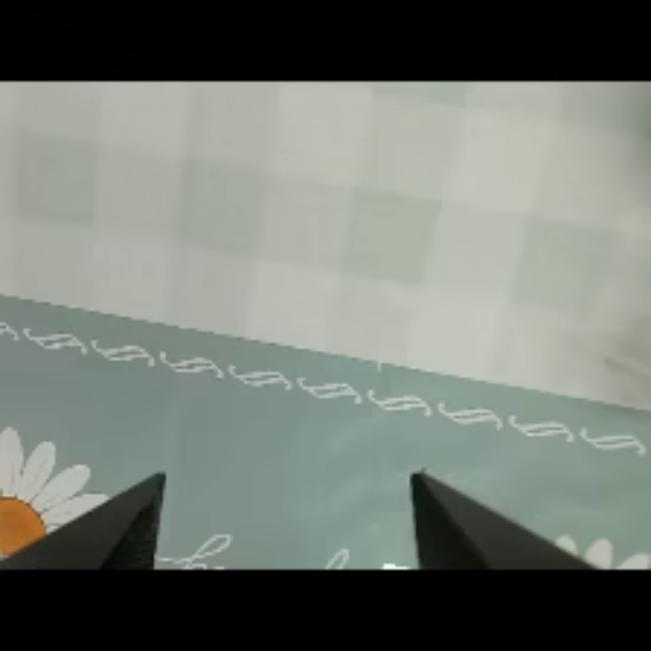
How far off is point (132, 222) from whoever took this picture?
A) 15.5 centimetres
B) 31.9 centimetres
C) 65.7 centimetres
B) 31.9 centimetres

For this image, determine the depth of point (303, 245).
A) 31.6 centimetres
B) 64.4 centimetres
A) 31.6 centimetres

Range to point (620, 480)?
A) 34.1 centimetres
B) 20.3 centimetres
A) 34.1 centimetres

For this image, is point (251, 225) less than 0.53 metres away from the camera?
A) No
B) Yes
B) Yes

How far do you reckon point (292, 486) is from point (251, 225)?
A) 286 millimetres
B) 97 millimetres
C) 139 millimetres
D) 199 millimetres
C) 139 millimetres

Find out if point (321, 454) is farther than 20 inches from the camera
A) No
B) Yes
A) No

